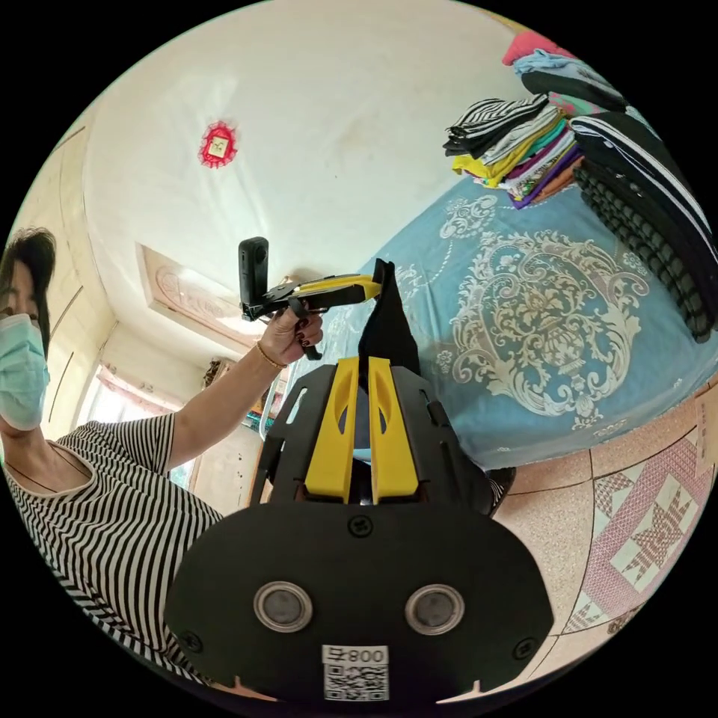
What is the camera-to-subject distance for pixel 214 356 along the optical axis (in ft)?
9.158

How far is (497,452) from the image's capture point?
0.380m

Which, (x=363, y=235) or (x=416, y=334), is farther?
(x=363, y=235)

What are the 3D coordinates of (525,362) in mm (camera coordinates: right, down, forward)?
(316, -8, 331)

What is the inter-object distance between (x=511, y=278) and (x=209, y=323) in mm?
3046

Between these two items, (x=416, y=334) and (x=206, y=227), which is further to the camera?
(x=206, y=227)

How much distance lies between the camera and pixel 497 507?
63.9 cm

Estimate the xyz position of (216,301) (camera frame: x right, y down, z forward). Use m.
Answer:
(-1.591, -0.711, 1.925)

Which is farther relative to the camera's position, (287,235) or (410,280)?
(287,235)

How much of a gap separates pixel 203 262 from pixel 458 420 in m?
2.110

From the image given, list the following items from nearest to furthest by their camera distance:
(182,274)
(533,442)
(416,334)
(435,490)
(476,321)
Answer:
(435,490)
(533,442)
(476,321)
(416,334)
(182,274)

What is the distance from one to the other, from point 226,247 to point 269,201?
22.45 inches

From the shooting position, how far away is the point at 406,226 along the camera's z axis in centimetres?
101.4

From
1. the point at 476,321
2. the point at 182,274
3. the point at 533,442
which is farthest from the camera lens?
the point at 182,274

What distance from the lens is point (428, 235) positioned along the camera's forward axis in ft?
2.666

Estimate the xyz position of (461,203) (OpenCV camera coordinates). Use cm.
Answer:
(44.0, -71.2, 68.8)

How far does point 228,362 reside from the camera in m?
2.739

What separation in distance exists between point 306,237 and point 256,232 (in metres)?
0.376

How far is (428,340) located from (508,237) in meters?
0.400

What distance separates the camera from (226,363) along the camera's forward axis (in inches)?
107.44

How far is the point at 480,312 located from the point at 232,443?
4.048 meters

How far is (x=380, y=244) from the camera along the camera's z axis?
1187mm

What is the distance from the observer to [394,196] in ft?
2.985
